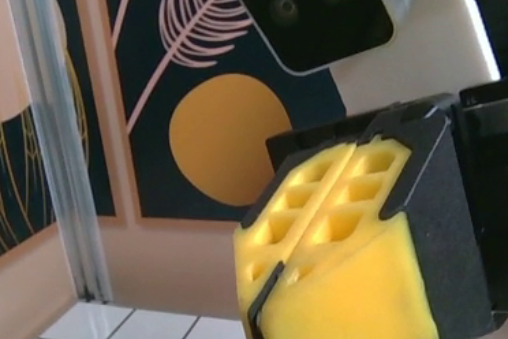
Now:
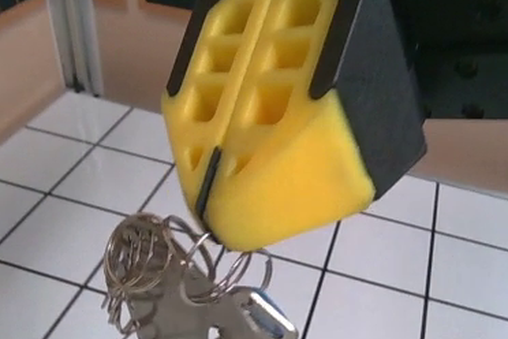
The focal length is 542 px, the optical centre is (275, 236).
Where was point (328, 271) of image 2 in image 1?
out of view
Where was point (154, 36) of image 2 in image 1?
[153, 244]
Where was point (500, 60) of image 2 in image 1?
moved
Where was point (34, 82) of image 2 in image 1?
[49, 298]
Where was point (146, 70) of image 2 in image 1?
[148, 274]
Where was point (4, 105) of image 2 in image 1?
[20, 322]
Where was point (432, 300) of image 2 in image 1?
out of view
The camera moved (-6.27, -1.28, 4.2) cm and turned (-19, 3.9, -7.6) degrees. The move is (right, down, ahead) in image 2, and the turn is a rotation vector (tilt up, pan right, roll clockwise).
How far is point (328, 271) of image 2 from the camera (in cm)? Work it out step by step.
In image 1: out of view, so can't triangulate
Estimated depth: about 52.6 cm
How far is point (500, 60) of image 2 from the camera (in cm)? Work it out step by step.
In image 1: it moved, so can't triangulate
Estimated depth: about 14.6 cm
